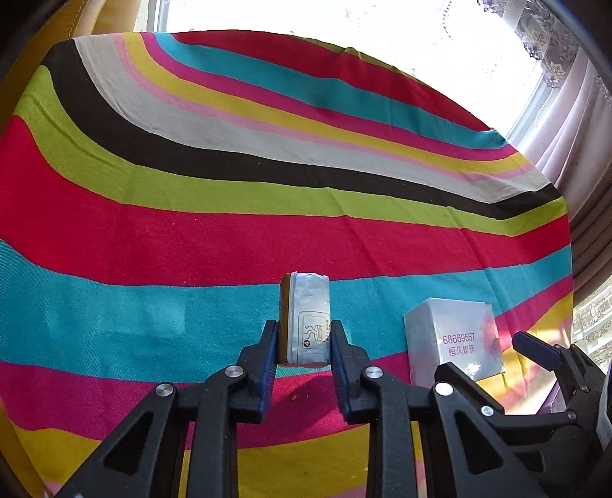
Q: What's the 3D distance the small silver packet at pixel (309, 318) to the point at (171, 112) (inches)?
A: 10.2 in.
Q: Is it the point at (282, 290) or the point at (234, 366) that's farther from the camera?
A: The point at (282, 290).
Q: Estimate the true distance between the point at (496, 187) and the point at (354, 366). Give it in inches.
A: 21.3 in.
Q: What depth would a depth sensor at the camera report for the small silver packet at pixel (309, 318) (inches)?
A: 4.2 in.
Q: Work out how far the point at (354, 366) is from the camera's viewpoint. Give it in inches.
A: 3.2 in.
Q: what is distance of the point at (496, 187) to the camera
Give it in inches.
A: 14.5 in.
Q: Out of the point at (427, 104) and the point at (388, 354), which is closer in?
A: The point at (388, 354).
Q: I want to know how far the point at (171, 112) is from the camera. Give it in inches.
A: 7.6 in.
